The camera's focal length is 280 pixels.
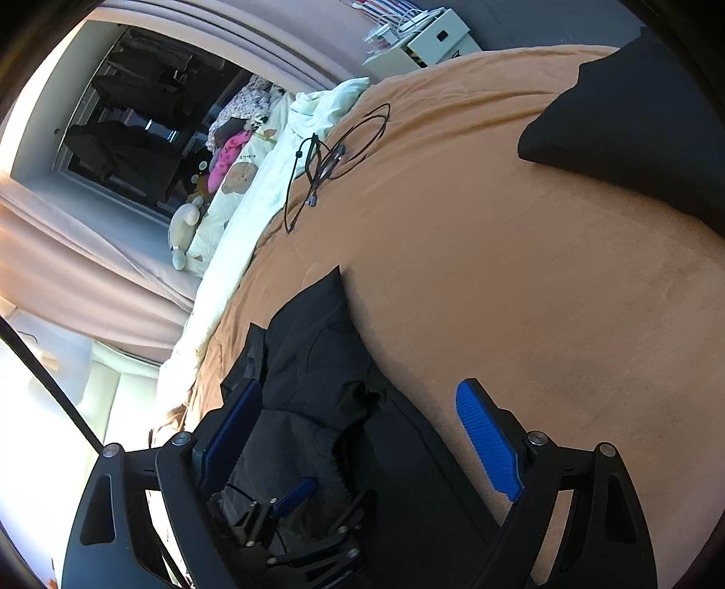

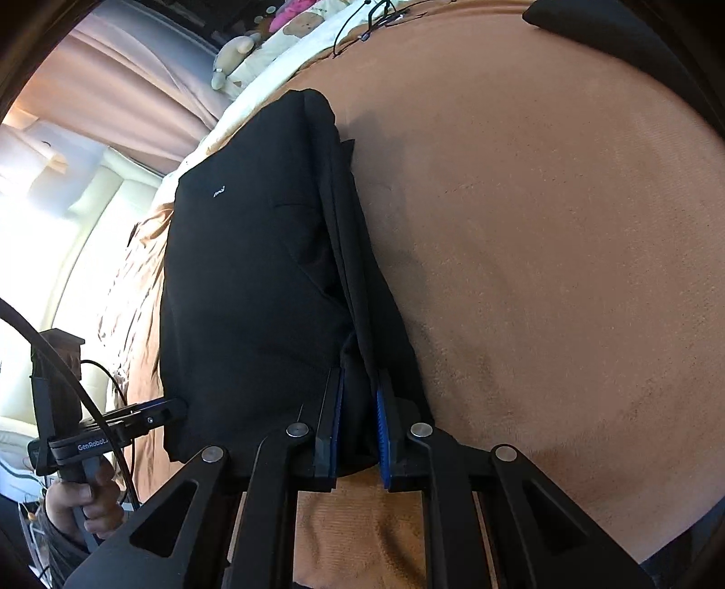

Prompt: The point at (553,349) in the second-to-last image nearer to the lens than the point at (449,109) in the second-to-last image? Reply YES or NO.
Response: YES

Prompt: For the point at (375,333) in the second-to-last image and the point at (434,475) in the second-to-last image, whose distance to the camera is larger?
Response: the point at (375,333) in the second-to-last image

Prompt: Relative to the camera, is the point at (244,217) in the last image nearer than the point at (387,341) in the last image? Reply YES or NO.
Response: NO

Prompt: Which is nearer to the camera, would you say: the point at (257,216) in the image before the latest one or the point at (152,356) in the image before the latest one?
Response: the point at (257,216) in the image before the latest one

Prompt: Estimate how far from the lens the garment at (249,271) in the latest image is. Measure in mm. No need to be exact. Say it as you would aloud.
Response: one hundred eighty millimetres

